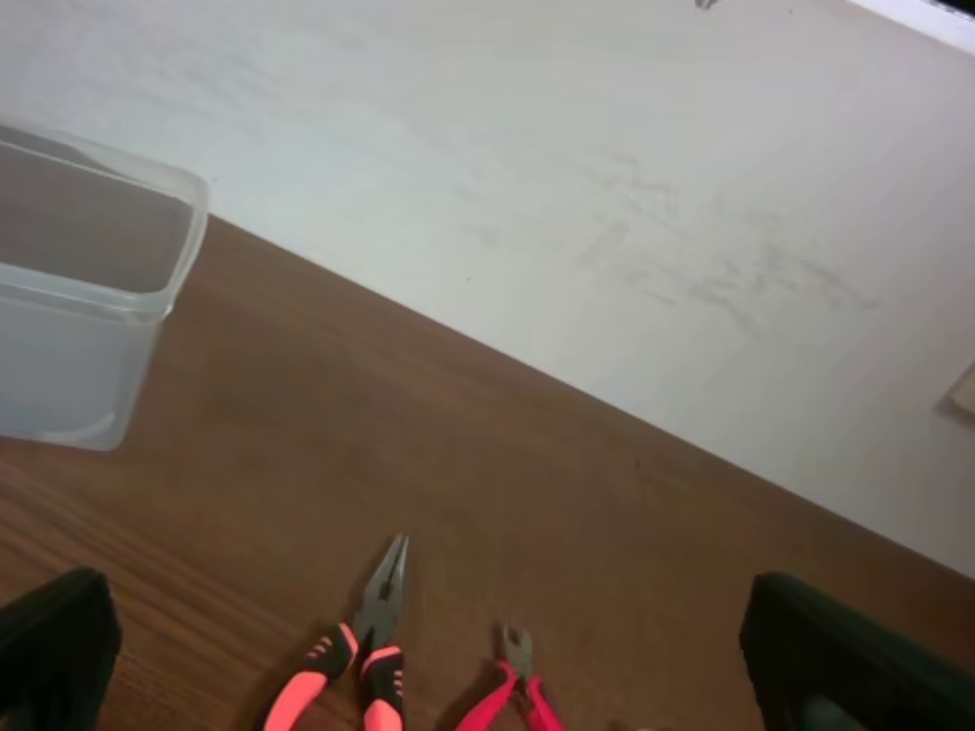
Input: Horizontal and vertical move so the jaws point at the pliers at <356, 640>?
1. right 32 millimeters and up 154 millimeters
2. left 32 millimeters and up 154 millimeters
3. left 32 millimeters and down 154 millimeters
4. right 32 millimeters and down 154 millimeters
Output: 3. left 32 millimeters and down 154 millimeters
Input: How far ahead, along the approach direction, is the pliers at <356, 640> from the gripper fingers?
1. 65 millimeters
2. 135 millimeters
Output: 2. 135 millimeters
